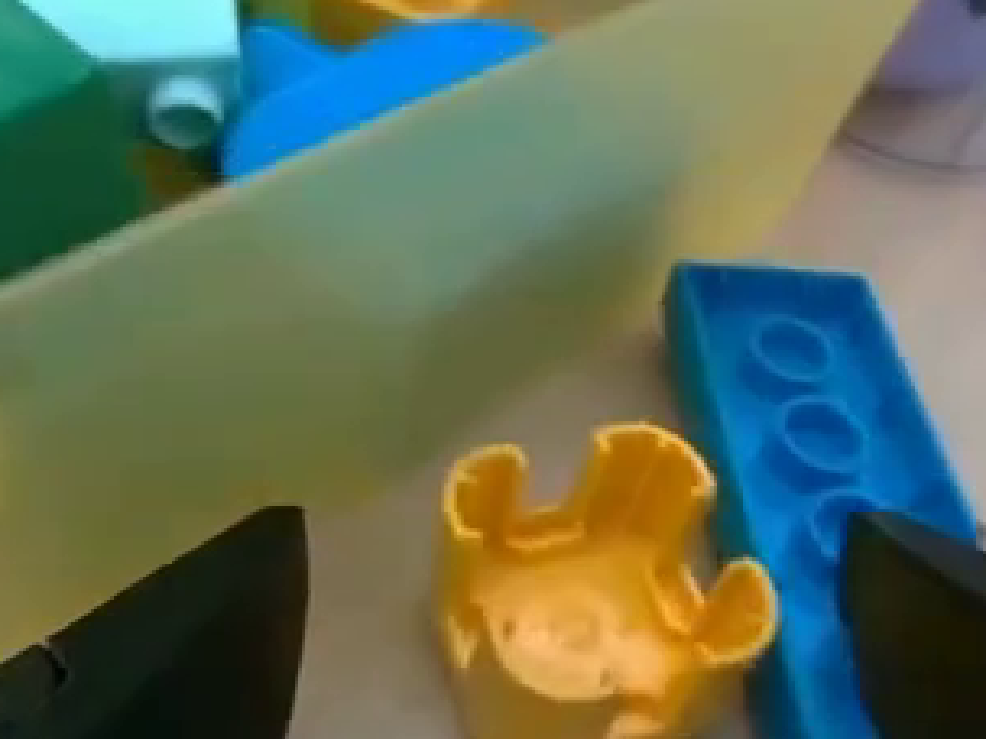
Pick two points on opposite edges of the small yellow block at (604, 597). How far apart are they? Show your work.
Actual size ≈ 3.7 cm
Opposite edges: (440, 626), (763, 570)
Size in pixels = sqrt((763 - 440)^2 + (626 - 570)^2) = 328 px
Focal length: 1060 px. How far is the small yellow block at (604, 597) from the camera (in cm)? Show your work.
Depth = focal length * actual size / size in pixels = 1060 * 3.7 / 328 = 12.0 cm
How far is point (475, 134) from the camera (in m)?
0.10
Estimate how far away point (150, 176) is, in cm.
14.2
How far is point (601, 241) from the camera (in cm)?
13.9
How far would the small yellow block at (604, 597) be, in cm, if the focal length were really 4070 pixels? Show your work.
Depth = focal length * actual size / size in pixels = 4070 * 3.7 / 328 = 45.9 cm
